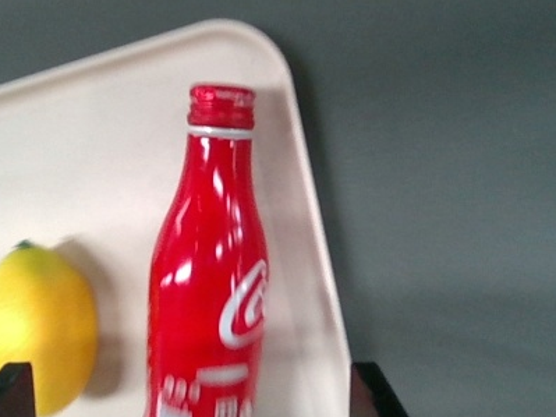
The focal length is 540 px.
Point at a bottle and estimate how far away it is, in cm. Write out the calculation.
Pixel: (208, 281)
Opposite edges: (149, 297), (262, 307)
Span in the image = √((262 - 149)² + (307 - 297)²) = 113 px
Actual span ≈ 4.9 cm
Distance = focal length · actual span / span in the image = 540 · 4.9 / 113 = 23.4 cm
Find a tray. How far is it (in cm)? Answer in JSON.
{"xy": [60, 158], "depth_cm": 28.9}
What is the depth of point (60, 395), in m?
0.255
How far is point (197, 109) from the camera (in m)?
0.227
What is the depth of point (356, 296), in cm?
25.8
